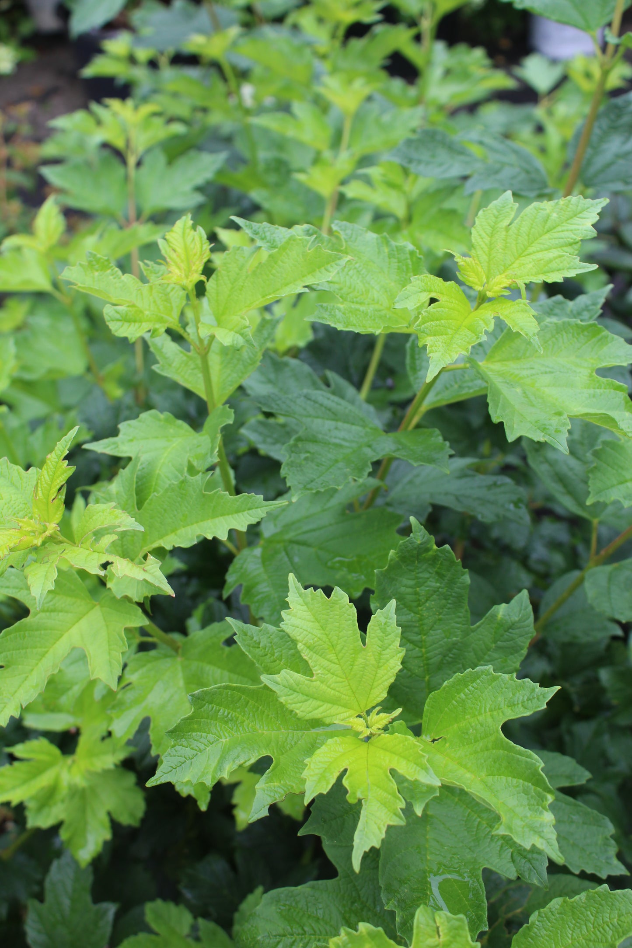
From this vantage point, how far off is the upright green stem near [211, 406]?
Approximately 41.2 cm.
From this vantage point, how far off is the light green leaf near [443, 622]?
Approximately 38.0 cm.
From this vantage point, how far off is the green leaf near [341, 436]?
Approximately 41.9 cm.
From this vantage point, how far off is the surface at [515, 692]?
Approximately 33.5 cm.
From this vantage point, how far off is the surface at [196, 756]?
Approximately 33.9 cm.
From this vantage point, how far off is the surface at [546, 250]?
Approximately 35.9 cm.
